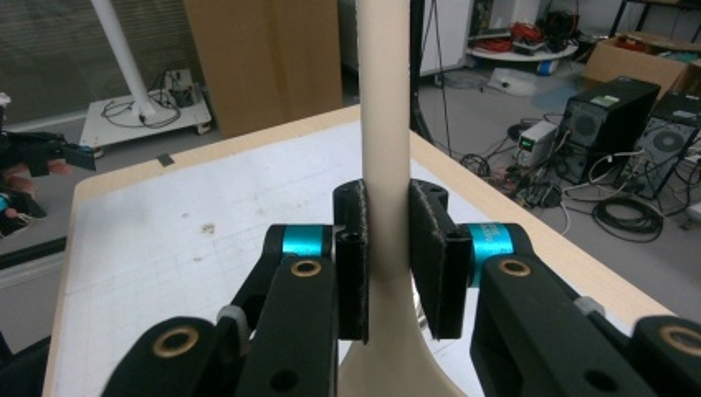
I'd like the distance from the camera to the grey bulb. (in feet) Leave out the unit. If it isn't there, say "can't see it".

can't see it

